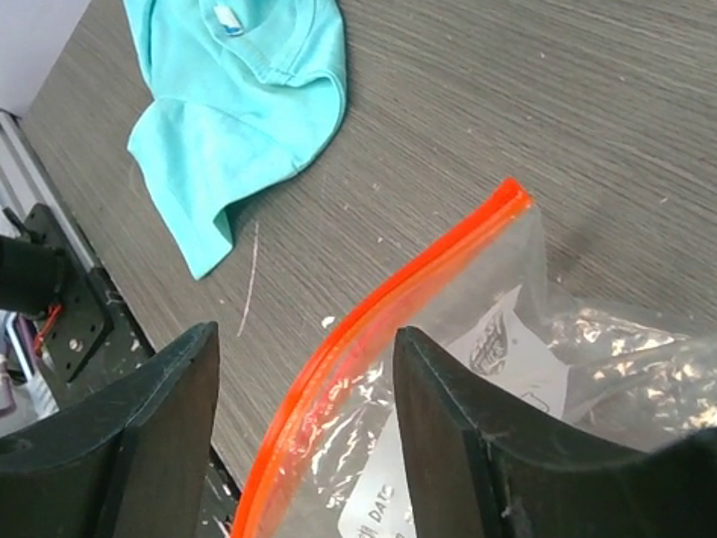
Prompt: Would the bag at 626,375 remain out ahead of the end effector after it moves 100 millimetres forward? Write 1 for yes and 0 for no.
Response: 0

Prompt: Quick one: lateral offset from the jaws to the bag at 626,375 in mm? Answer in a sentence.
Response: My estimate is 137 millimetres right.

